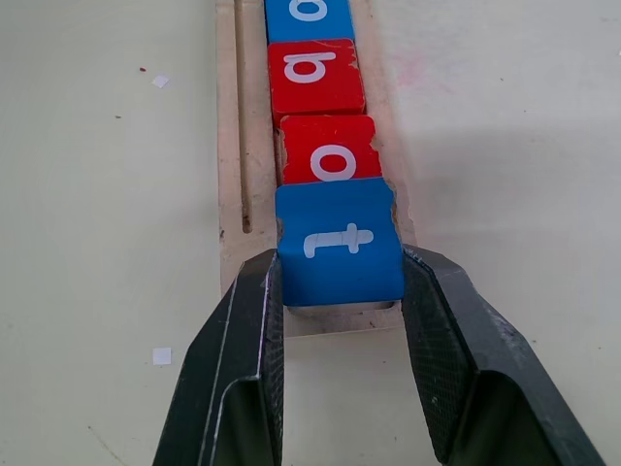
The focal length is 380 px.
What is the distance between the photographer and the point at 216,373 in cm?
6.0

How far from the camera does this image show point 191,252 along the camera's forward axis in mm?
115

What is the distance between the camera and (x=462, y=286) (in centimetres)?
7.2

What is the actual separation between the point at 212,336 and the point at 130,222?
0.226 ft

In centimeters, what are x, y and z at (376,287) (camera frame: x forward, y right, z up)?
(9.5, 1.7, -1.4)

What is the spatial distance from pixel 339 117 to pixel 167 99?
6.1 cm

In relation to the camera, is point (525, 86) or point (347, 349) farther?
point (525, 86)

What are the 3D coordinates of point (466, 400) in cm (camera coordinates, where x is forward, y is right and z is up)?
(6.1, 2.6, -2.7)

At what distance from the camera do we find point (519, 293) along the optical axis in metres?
0.113

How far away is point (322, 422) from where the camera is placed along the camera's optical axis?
96 millimetres

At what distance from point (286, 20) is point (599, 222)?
125 millimetres

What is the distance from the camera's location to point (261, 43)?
137mm

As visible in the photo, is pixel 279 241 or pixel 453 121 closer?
pixel 279 241

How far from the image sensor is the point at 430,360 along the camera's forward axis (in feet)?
0.242

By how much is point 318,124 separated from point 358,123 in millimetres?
13

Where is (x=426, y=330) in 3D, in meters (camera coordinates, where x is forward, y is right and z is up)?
(0.077, 0.024, -0.020)

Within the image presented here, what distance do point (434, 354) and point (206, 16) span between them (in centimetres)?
14.5

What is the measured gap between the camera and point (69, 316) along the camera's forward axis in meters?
0.110

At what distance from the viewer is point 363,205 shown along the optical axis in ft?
0.333
